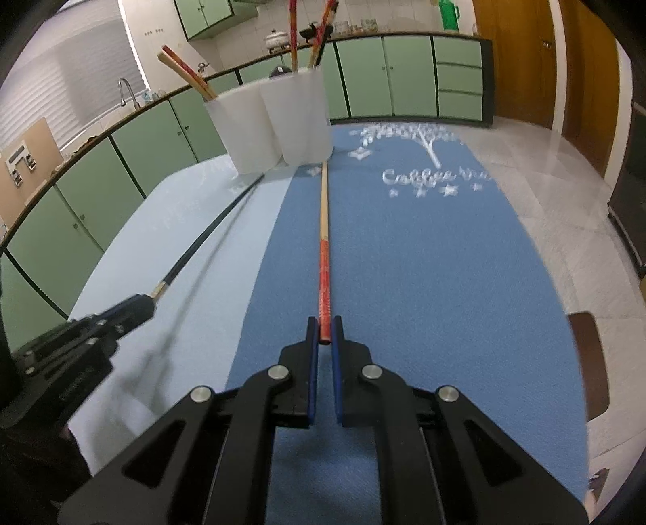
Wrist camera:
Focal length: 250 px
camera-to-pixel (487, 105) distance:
128.4 centimeters
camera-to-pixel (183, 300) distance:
19.0 centimeters
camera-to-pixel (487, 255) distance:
15.3 centimeters
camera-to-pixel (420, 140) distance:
29.0 centimeters
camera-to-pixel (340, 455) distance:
9.6 centimeters
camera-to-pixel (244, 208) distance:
25.9 centimeters
